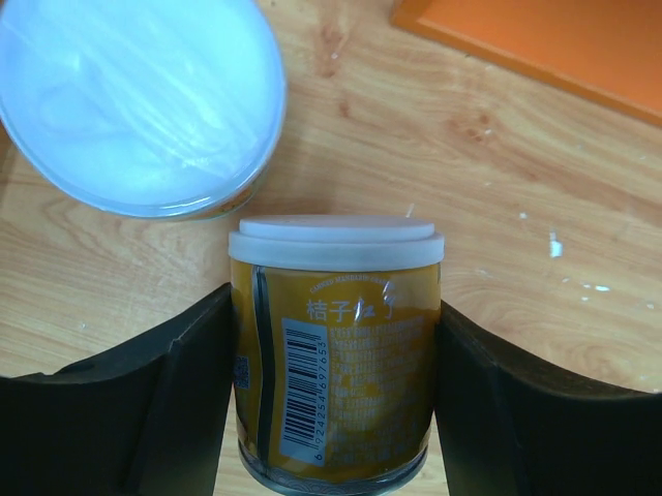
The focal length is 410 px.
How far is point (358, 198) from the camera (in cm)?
20.9
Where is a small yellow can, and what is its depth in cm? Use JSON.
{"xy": [336, 293], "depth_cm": 9.7}
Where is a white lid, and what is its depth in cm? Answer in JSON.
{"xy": [332, 243], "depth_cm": 9.6}
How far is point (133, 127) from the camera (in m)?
0.10
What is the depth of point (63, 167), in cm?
10.4
